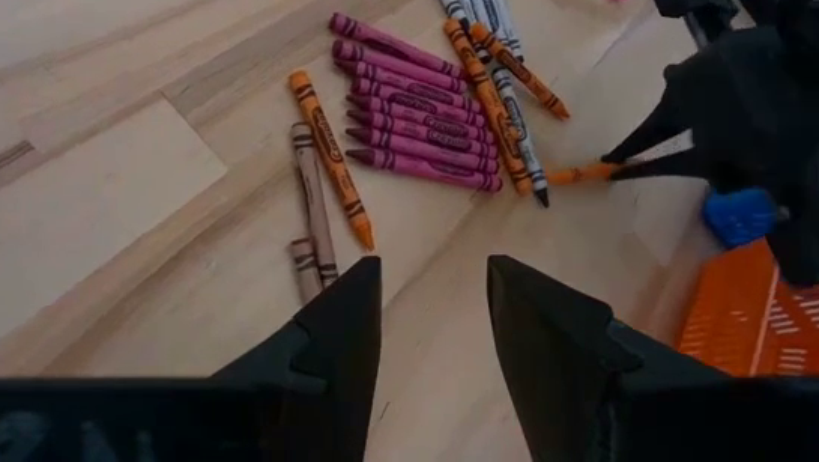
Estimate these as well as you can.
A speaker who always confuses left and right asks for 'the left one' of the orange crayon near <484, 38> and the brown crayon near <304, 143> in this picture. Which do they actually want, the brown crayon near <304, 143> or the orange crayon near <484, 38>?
the orange crayon

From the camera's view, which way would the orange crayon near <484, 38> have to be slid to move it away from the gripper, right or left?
right

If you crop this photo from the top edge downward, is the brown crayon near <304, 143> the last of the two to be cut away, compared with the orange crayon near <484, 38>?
yes

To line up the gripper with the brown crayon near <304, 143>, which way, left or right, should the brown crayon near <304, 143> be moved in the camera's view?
right

